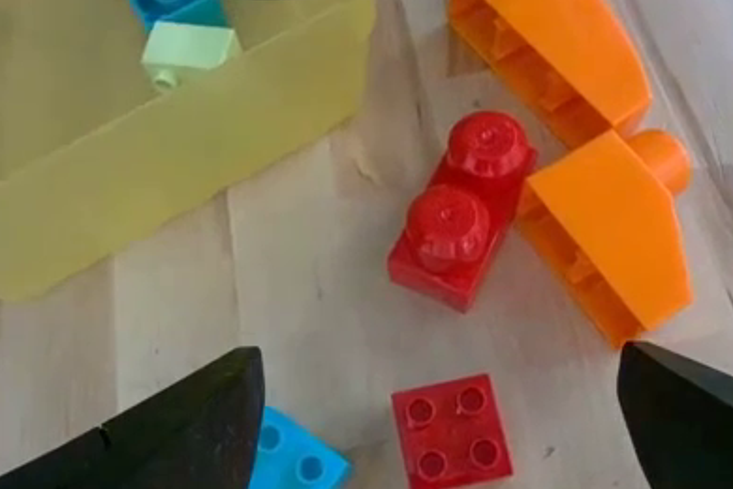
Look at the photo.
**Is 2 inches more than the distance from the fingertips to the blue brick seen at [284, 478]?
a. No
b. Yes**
a. No

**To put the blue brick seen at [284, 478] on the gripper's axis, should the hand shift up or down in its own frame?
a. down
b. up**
a. down

